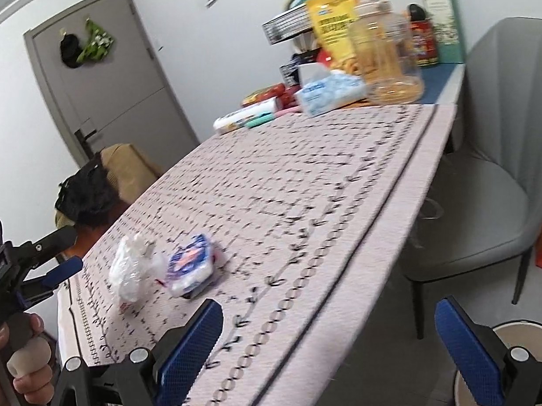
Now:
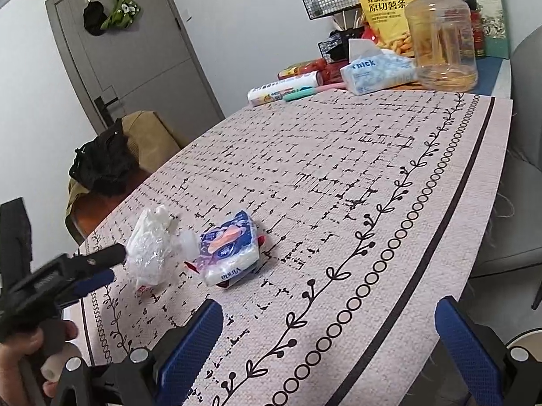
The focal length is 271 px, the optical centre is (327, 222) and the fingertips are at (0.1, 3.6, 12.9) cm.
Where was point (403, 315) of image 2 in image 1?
[324, 311]
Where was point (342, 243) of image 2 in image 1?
[281, 255]
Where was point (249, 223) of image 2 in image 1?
[206, 244]
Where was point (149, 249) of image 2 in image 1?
[128, 271]
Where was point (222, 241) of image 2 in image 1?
[185, 260]
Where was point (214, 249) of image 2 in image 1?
[179, 267]
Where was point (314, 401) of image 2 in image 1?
[253, 385]
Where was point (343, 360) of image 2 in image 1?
[274, 351]
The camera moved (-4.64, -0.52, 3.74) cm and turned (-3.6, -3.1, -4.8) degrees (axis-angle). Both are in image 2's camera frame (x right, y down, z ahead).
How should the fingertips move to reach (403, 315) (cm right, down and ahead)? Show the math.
In image 1: (324, 311)
Lens distortion: too large to triangulate
Depth ≈ 16.6 cm
Right of the camera ≈ 5.0 cm
Down from the camera ≈ 6.1 cm
From the fingertips = (right, down, depth) - fingertips = (5.0, 6.1, 16.6) - (0.1, 3.6, 12.9) = (4.9, 2.5, 3.7) cm
Would closing now pinch that exact spot? no
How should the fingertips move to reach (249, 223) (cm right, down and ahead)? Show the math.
In image 1: (206, 244)
Lens distortion: too large to triangulate
Depth ≈ 25.0 cm
Right of the camera ≈ -7.5 cm
Down from the camera ≈ 0.1 cm
From the fingertips = (right, down, depth) - fingertips = (-7.5, 0.1, 25.0) - (0.1, 3.6, 12.9) = (-7.6, -3.5, 12.1) cm
Would closing now pinch that exact spot? no
